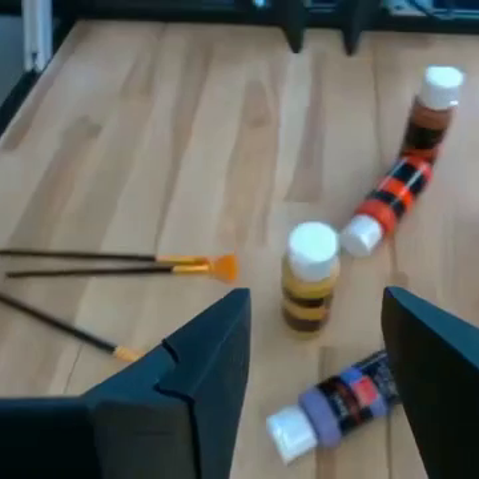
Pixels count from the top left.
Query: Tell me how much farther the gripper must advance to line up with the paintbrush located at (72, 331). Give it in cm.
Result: 16.5 centimeters
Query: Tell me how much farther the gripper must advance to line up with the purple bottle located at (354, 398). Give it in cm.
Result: 10.6 centimeters
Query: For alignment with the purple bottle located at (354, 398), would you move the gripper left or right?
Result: Right
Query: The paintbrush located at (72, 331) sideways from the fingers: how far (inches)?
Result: 6.3 inches to the left
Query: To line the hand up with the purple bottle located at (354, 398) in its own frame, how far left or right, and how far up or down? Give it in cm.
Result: 3.0 centimeters to the right, 12.1 centimeters down
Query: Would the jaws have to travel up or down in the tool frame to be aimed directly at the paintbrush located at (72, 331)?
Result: Down
